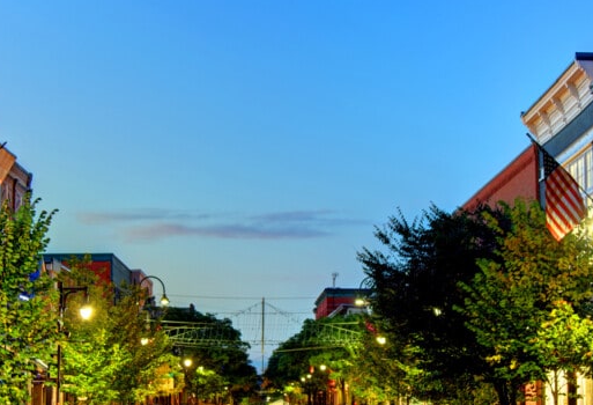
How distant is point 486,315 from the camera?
3133 centimetres

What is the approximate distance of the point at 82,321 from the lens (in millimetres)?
49686

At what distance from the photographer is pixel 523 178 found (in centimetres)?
5261

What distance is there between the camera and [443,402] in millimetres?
42132

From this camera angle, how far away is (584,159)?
4609 centimetres

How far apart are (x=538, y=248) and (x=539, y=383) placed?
15.2 feet

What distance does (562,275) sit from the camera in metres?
29.2

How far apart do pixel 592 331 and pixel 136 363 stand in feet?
102

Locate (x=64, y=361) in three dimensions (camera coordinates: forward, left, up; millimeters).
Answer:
(44247, 7369, -5046)

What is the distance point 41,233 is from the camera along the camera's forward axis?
32.7 meters

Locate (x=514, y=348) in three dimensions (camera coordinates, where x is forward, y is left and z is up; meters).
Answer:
(30.10, -4.60, -3.09)

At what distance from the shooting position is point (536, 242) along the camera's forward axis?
30.1 meters

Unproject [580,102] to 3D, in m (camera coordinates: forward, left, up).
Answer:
(46.03, -9.11, 3.21)

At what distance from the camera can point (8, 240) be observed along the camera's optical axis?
103ft
